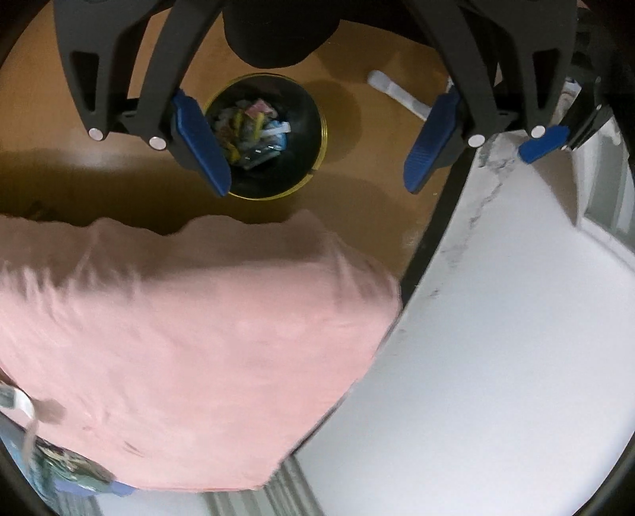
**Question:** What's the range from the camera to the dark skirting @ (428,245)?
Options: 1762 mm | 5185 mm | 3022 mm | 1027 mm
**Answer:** 1027 mm

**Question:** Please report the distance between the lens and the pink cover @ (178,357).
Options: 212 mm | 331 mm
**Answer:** 331 mm

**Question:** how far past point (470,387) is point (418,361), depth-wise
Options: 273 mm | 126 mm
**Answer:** 273 mm

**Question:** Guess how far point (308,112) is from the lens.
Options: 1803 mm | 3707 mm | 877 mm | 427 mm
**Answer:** 427 mm

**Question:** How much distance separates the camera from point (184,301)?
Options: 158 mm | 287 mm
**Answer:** 287 mm

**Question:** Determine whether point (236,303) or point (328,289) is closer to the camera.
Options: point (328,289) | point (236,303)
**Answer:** point (236,303)

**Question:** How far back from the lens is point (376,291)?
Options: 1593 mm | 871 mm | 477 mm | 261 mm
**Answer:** 477 mm

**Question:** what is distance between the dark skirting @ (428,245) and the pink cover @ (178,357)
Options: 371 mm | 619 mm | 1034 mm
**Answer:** 1034 mm

